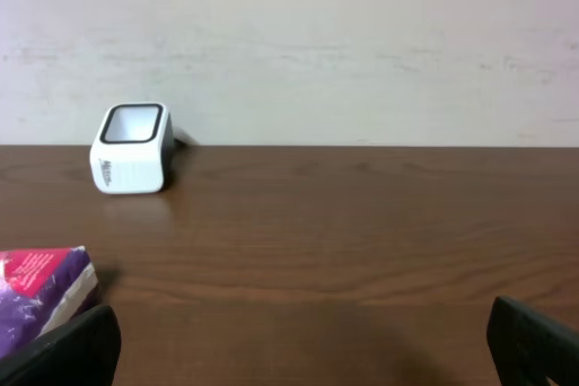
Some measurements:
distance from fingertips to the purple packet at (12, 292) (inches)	10
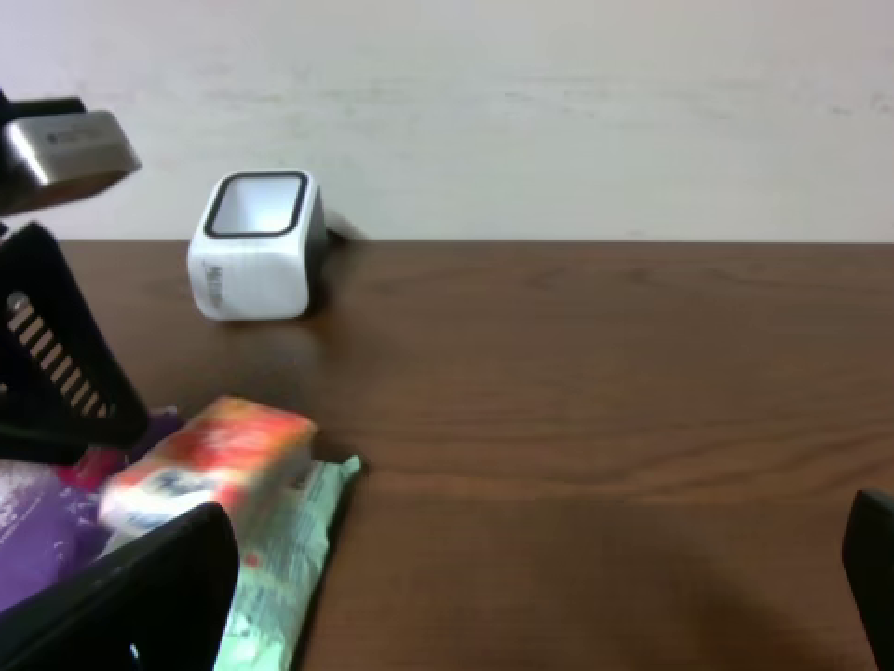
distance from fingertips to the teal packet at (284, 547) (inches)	8
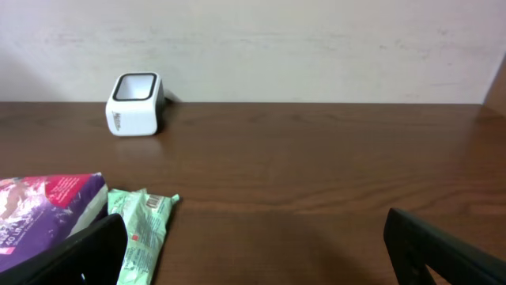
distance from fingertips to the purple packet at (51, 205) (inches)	10
